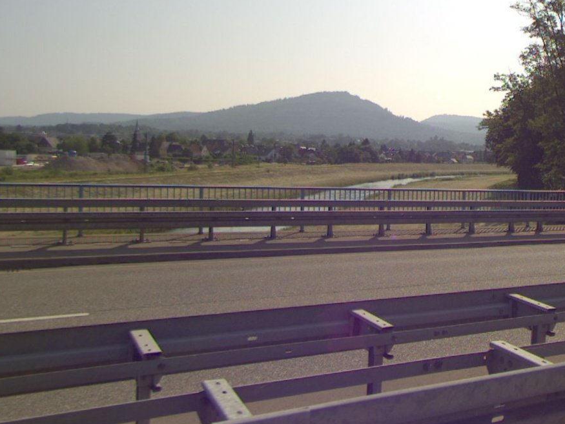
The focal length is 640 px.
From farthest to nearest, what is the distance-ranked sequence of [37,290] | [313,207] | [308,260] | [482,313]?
[313,207] > [308,260] > [37,290] > [482,313]

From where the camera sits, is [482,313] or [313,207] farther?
[313,207]

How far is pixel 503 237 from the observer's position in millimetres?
15277

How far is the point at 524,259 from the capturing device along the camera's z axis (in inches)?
475

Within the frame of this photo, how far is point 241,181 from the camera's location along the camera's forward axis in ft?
48.2

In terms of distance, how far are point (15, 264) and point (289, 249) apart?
15.6ft

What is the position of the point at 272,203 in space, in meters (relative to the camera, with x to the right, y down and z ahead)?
(-0.17, -0.17, 14.10)

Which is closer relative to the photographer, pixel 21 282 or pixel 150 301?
pixel 150 301

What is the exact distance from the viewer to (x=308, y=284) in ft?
32.0

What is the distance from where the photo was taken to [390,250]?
13.2 meters

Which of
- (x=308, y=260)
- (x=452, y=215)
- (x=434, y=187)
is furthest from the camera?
(x=434, y=187)

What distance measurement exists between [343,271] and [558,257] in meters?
4.96

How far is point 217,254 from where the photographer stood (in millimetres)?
12676

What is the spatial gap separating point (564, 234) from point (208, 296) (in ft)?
36.7

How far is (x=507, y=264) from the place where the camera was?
11.5 metres

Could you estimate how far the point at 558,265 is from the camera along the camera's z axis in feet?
37.0

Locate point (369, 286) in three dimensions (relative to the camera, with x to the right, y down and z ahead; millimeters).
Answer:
(1288, 1052, 9398)

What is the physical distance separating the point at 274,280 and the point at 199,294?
4.80 feet

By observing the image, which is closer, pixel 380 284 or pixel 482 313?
pixel 482 313

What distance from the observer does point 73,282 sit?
388 inches

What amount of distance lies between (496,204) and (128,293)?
11508 mm

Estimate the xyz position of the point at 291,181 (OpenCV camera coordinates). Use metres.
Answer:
(0.24, -0.69, 15.05)

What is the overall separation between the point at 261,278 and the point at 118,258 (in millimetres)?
3130
